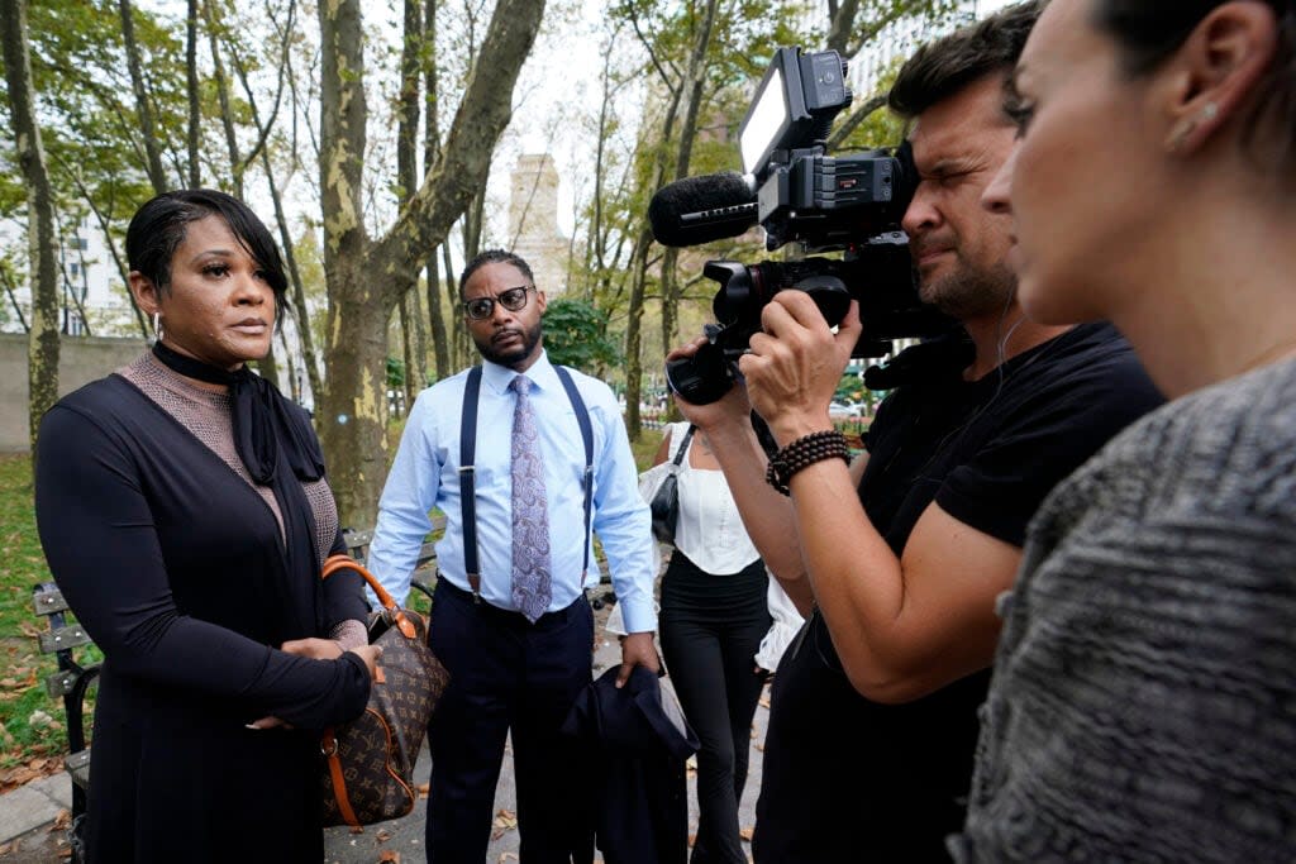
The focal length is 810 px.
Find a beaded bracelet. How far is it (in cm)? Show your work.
Pixel: (805, 456)
Opposite edges: (765, 478), (844, 435)
Size in pixels = √((844 - 765)² + (478 - 435)²) = 90 px
Real size ≈ 7.8 cm
Depth = focal length · real size / size in pixels = 810 · 7.8 / 90 = 70.2 cm
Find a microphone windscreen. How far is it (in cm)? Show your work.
Pixel: (701, 209)
Opposite edges: (648, 222), (754, 197)
Size in pixels = √((754 - 648)² + (222 - 197)²) = 109 px
Real size ≈ 11.8 cm
Depth = focal length · real size / size in pixels = 810 · 11.8 / 109 = 87.7 cm
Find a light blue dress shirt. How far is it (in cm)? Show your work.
Pixel: (495, 487)
Opposite edges: (391, 467), (651, 521)
Size in pixels = √((651 - 391)² + (521 - 467)²) = 266 px
Real size ≈ 48.9 cm
Depth = focal length · real size / size in pixels = 810 · 48.9 / 266 = 148.9 cm
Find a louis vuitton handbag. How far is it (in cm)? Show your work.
Pixel: (385, 717)
Opposite edges: (365, 824), (398, 606)
Size in pixels = √((398 - 365)² + (824 - 606)²) = 220 px
Real size ≈ 27.4 cm
Depth = focal length · real size / size in pixels = 810 · 27.4 / 220 = 100.9 cm
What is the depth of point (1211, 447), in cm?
36.5
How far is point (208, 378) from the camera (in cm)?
100.0
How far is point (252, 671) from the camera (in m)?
0.884
